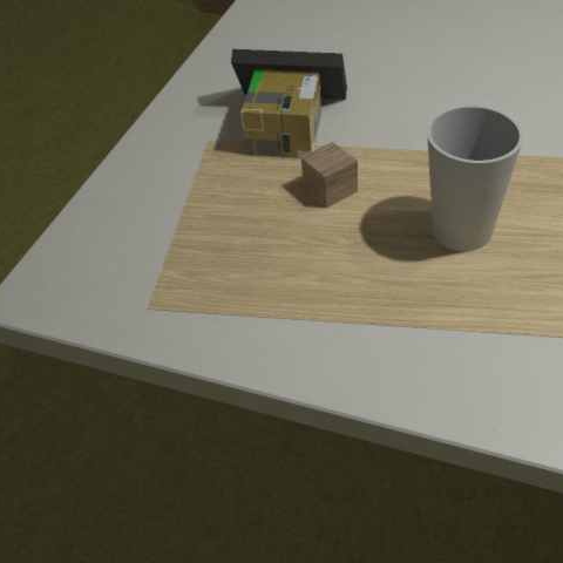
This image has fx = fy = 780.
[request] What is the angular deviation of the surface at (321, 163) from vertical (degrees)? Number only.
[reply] 89
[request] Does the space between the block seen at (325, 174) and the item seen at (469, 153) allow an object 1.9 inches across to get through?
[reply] yes
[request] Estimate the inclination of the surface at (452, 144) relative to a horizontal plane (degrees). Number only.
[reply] 84
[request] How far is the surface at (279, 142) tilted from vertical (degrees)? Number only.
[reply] 0
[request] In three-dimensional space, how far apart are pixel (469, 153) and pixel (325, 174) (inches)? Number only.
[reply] 5.2
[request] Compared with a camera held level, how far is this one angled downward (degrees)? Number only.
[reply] 47
